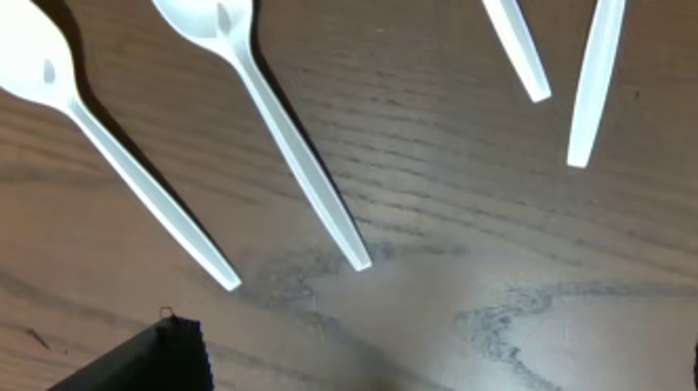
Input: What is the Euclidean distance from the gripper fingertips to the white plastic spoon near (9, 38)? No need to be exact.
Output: 252 millimeters
